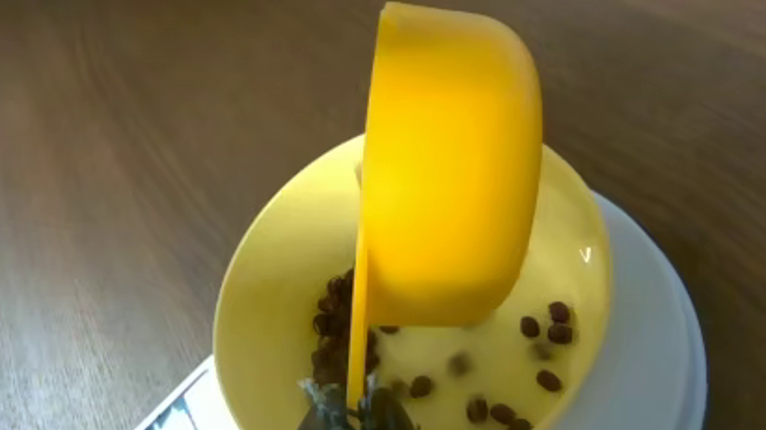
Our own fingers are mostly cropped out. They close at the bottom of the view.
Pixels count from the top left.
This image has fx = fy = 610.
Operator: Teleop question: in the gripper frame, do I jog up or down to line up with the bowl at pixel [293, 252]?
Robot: Down.
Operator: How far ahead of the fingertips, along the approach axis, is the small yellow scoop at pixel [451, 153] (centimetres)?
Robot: 3.3 centimetres.
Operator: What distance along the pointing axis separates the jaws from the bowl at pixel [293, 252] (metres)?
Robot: 0.116 metres.
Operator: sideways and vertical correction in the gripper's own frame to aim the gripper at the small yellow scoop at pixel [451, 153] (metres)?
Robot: 0.016 metres right, 0.032 metres up.
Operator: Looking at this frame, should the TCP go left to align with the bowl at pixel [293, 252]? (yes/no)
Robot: Yes.
